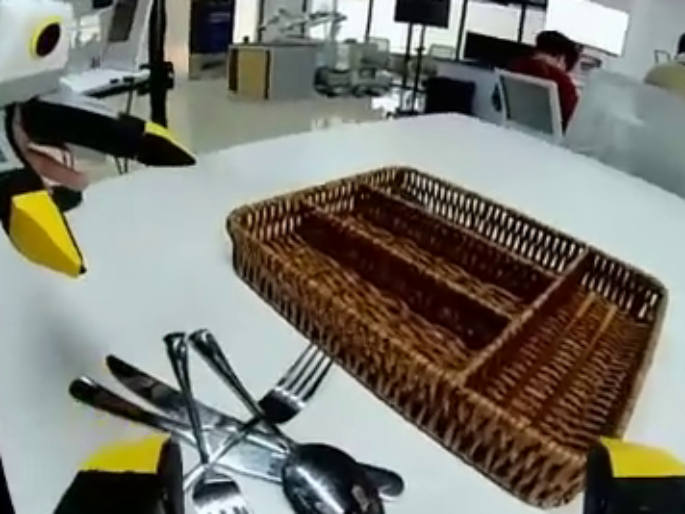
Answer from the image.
1. Find the distance between the spoon at (328, 493) and the camera. Give it in millimetres.
189
2. Would you say the spot at (585, 49) lies more than 1200 millimeters from where the camera is? (yes/no)
yes
3. What's the z-distance of the fork at (212, 480) from the camera in millimetres?
190
4. Does the spot at (478, 320) or the spot at (483, 27) sit farther from the camera?
spot at (483, 27)
5. In this picture, how far from the camera is the spot at (101, 274) in millimetres?
353
6. Can you tell how far the spot at (499, 320) is from the camera in millimetres?
270
